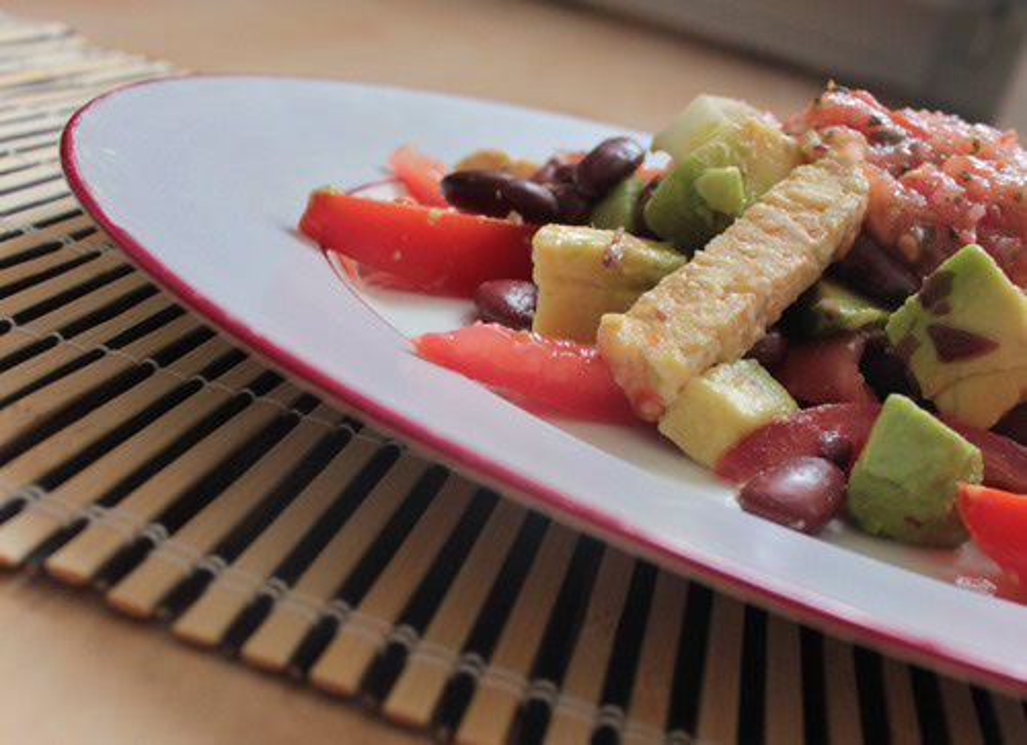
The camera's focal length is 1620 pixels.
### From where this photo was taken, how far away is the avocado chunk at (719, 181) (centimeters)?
Approximately 27 centimeters.

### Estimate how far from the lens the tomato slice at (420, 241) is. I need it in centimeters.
Approximately 28 centimeters.

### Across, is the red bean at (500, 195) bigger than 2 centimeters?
No.

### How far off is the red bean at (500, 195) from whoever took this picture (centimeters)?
Approximately 28 centimeters.

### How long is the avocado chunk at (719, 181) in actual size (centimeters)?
Approximately 3 centimeters.

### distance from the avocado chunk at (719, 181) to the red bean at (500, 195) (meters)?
Approximately 0.04 meters.

